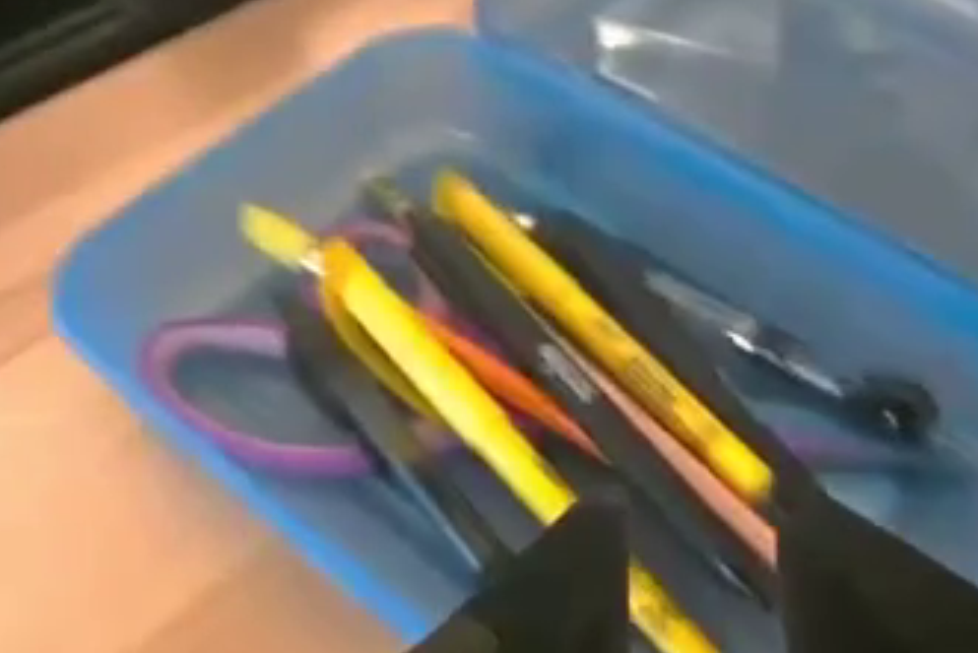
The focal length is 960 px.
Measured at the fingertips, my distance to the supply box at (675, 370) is 12.7 centimetres.
